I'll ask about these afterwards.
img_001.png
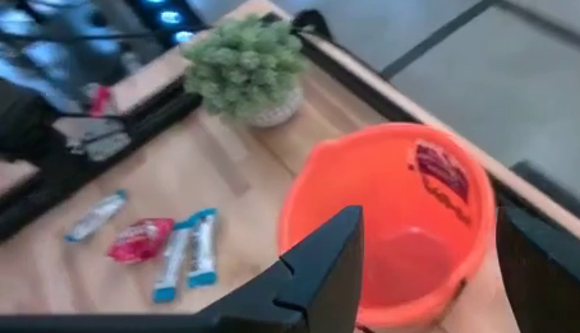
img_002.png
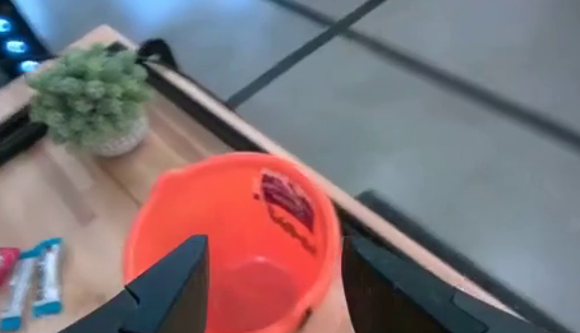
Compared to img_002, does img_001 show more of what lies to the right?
No
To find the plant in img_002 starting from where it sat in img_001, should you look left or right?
Left
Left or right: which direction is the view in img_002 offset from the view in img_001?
Right
